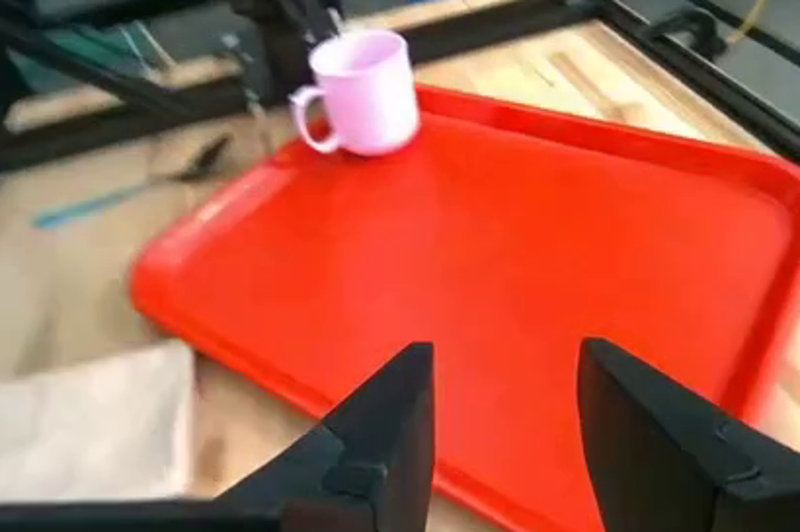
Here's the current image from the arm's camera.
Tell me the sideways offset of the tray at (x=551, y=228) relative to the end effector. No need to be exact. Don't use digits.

Seven centimetres right

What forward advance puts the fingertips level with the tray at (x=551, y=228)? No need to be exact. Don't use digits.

Thirty-seven centimetres

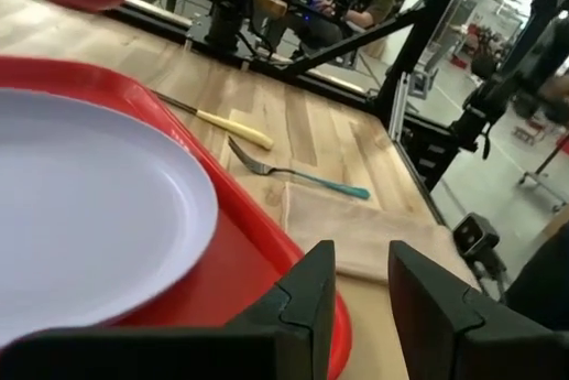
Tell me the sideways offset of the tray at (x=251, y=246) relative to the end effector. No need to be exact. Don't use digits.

Nine centimetres left

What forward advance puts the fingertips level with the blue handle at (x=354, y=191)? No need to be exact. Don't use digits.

Thirty-seven centimetres

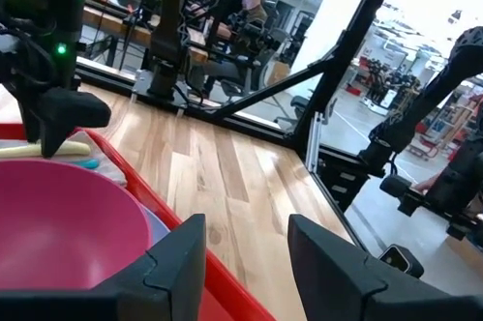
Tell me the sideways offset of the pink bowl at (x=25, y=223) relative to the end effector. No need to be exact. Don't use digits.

Eighteen centimetres left

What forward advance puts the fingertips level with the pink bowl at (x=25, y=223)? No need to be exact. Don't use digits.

Fourteen centimetres

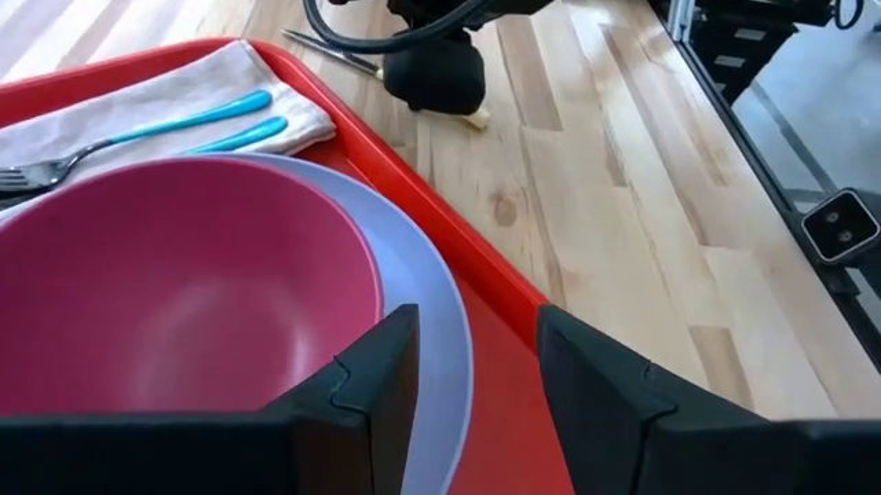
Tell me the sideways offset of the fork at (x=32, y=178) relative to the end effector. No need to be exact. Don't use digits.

Twenty-seven centimetres left

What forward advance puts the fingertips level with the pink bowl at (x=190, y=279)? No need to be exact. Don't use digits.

Eleven centimetres

